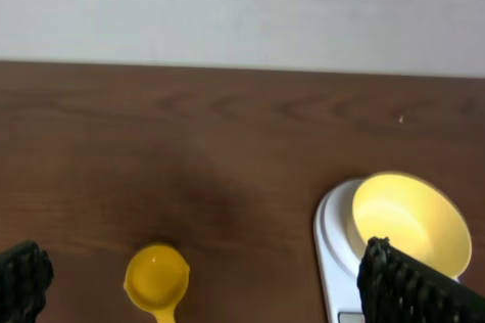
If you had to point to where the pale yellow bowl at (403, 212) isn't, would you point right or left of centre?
left
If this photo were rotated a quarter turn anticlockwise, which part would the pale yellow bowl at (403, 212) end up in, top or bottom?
top
